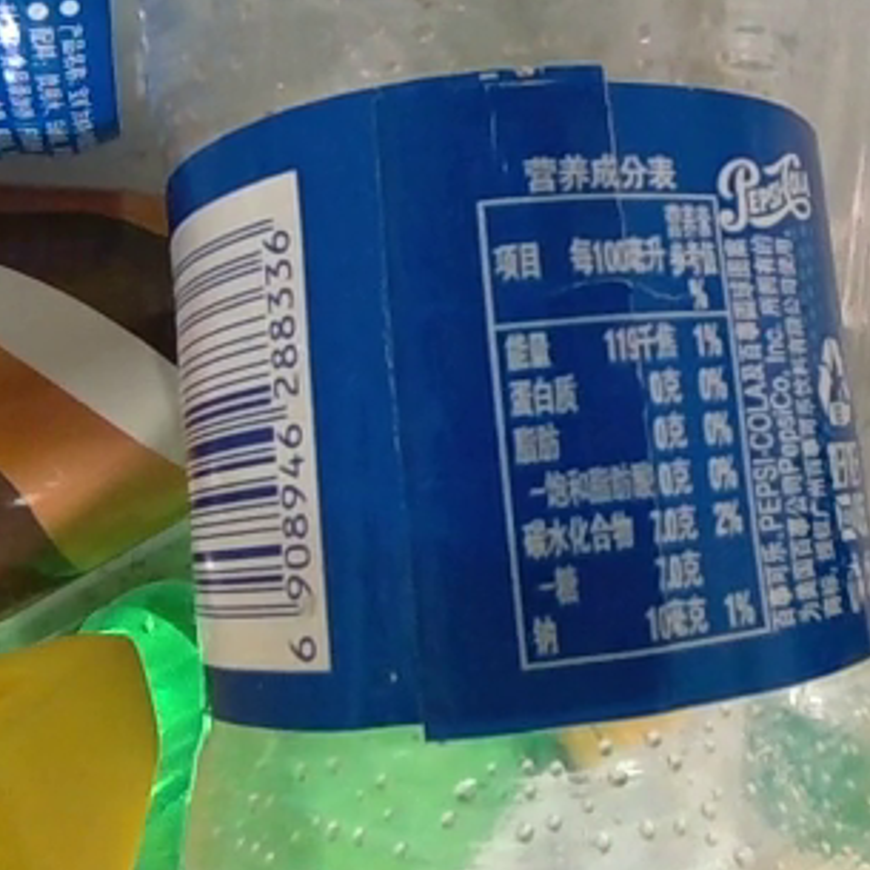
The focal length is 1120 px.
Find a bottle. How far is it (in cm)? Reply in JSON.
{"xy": [560, 763], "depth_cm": 7.2}
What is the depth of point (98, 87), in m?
0.112
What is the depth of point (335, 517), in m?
0.073
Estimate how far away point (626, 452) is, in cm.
7.2
